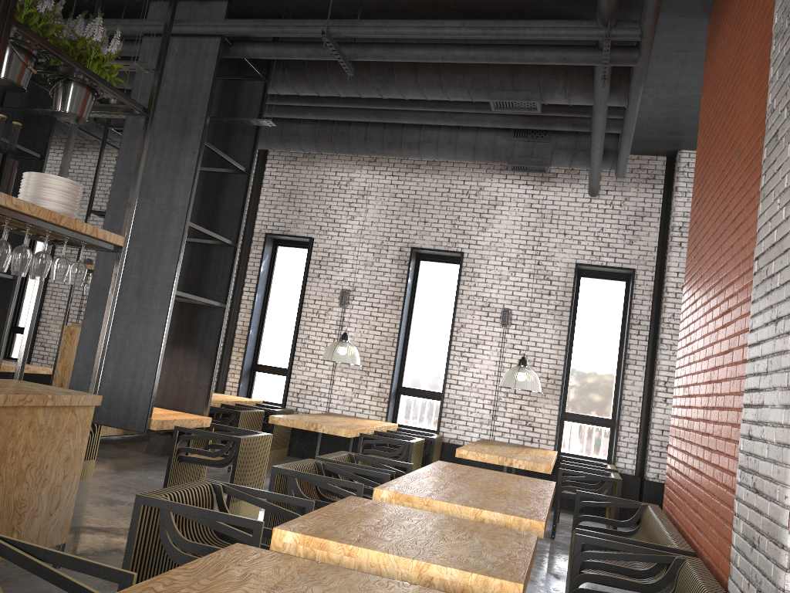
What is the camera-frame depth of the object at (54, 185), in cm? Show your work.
Opposite edges: (19, 190), (82, 184)
Real size across the line of sight ≈ 38.2 cm
Size in the image = √((82 − 19)² + (190 − 184)²) = 63 px
Focal length ≈ 680 px
Depth = focal length × real size ÷ size in the image = 680 × 38.2 ÷ 63 = 412.3 cm
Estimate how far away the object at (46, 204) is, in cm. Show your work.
Opposite edges: (18, 198), (79, 203)
Real size across the line of sight ≈ 36.9 cm
Size in the image = √((79 − 18)² + (203 − 198)²) = 61 px
Depth = focal length × real size ÷ size in the image = 680 × 36.9 ÷ 61 = 411.3 cm
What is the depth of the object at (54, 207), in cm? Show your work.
Opposite edges: (34, 204), (79, 206)
Real size across the line of sight ≈ 27.2 cm
Size in the image = √((79 − 34)² + (206 − 204)²) = 45 px
Depth = focal length × real size ÷ size in the image = 680 × 27.2 ÷ 45 = 411.0 cm
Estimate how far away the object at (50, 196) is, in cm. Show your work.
Opposite edges: (18, 198), (82, 197)
Real size across the line of sight ≈ 38.4 cm
Size in the image = √((82 − 18)² + (198 − 197)²) = 64 px
Depth = focal length × real size ÷ size in the image = 680 × 38.4 ÷ 64 = 408.0 cm
